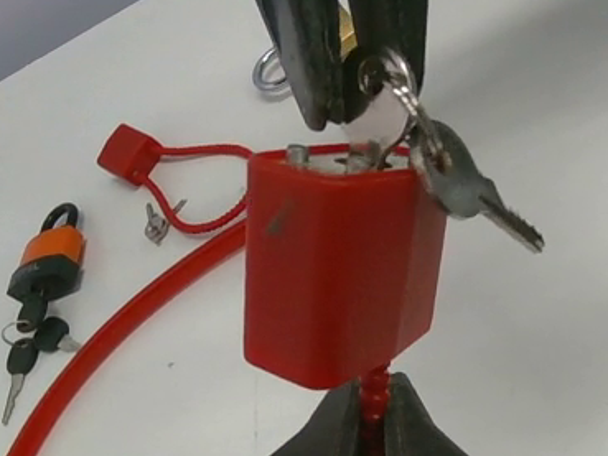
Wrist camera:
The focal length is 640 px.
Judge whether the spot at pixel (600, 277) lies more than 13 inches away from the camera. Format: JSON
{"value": false}
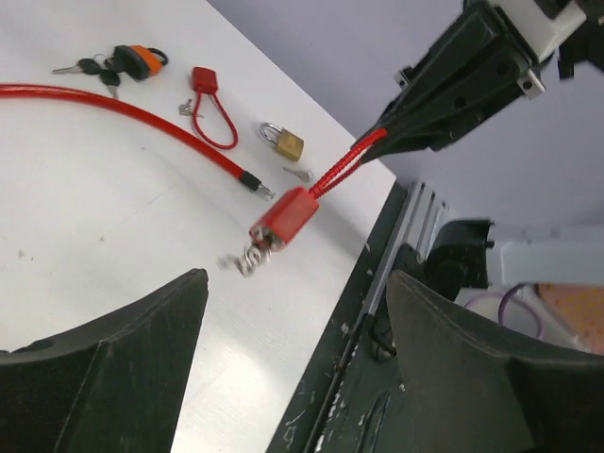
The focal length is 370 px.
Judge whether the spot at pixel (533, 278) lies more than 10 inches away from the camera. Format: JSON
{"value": true}
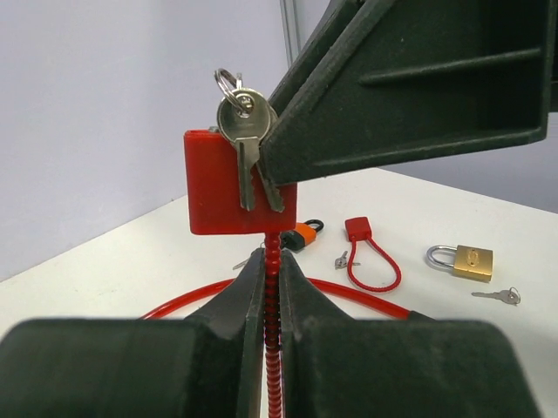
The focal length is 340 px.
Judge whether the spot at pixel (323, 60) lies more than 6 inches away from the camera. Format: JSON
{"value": false}
